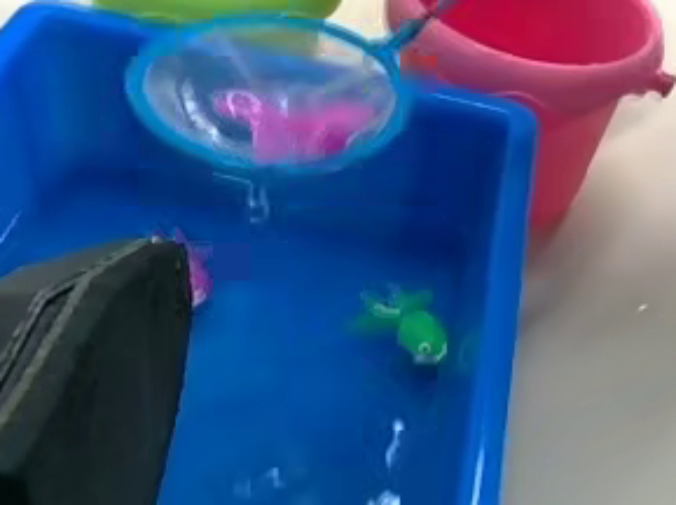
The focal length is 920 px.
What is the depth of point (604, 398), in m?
0.34
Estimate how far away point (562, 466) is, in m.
0.31
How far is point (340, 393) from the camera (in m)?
0.30
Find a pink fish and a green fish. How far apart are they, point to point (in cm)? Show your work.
Pink fish: at (284, 136), depth ~ 25.2 cm
Green fish: at (403, 312), depth ~ 33.2 cm
Difference across the image ~ 5.7 cm
Depth difference = 33.2 - 25.2 = 8.0 cm
Straight-line distance = sqrt(difference across the image**2 + depth difference**2) = sqrt(5.7**2 + 8.0**2) = 9.8 cm
